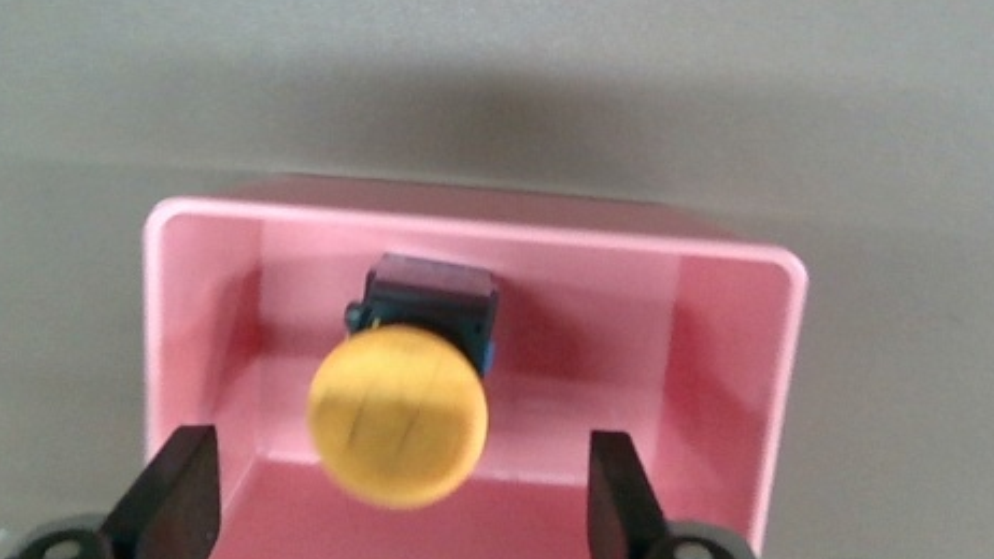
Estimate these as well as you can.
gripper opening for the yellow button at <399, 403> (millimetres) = 37
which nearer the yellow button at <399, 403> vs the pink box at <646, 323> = yellow button
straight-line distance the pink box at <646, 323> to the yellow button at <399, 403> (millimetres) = 108
